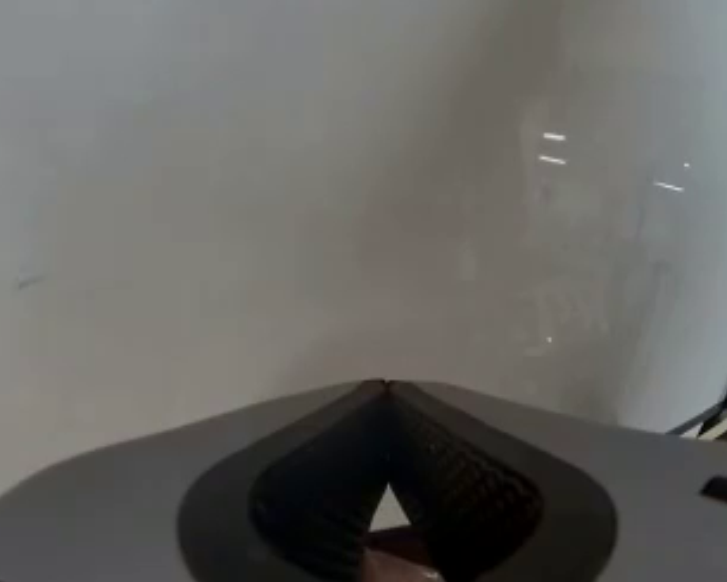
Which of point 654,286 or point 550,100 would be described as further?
point 654,286

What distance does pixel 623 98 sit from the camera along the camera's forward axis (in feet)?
0.54

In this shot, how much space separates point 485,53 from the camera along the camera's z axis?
129mm

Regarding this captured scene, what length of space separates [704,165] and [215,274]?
0.37 m

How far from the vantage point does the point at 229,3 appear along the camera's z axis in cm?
9.6

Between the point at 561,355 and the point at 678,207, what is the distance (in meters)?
0.16

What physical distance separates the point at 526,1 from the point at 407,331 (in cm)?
17.1

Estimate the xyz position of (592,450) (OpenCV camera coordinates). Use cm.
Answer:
(4.8, 3.7, 6.9)

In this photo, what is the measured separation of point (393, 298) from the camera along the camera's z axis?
159 millimetres

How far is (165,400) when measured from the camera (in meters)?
0.14

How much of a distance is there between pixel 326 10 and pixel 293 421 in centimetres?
13.7

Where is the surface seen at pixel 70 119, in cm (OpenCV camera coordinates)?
(-10.3, -5.2, 9.6)

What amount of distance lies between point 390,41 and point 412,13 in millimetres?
17

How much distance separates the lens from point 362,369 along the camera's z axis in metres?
0.17

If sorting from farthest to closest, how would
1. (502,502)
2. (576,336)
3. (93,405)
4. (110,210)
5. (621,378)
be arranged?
(621,378)
(576,336)
(93,405)
(110,210)
(502,502)

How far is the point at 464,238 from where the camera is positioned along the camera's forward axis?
0.524ft

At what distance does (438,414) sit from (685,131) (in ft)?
0.96

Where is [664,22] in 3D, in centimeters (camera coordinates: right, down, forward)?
(21.4, -17.9, 15.5)

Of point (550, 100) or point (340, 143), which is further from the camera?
point (550, 100)

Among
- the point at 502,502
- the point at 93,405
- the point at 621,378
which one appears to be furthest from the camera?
the point at 621,378

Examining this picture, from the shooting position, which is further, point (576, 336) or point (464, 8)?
point (576, 336)

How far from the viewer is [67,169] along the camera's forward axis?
10.2 cm

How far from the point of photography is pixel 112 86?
0.10 metres
